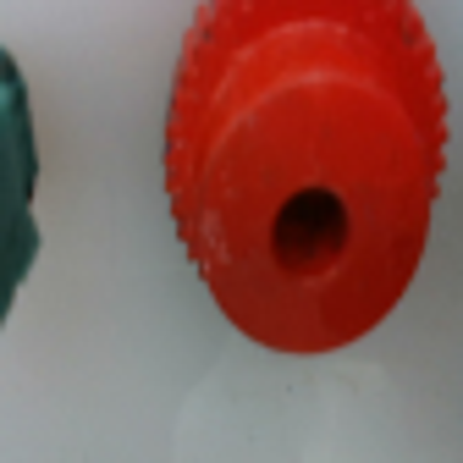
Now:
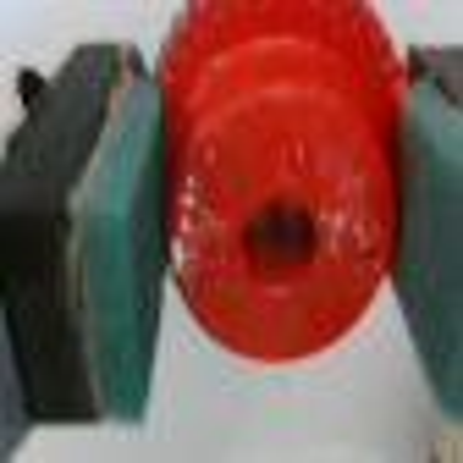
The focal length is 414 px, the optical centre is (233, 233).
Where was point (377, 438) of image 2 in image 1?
out of view
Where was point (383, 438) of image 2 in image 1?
out of view
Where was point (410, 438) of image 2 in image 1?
out of view
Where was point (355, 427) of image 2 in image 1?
out of view
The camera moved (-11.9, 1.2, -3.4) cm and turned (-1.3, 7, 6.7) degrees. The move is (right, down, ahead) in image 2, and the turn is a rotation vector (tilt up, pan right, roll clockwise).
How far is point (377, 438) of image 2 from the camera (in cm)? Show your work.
Same point in image 1: out of view, so can't triangulate
Estimated depth ≈ 32.5 cm
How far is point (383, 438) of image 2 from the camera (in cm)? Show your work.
Same point in image 1: out of view, so can't triangulate
Estimated depth ≈ 32.6 cm
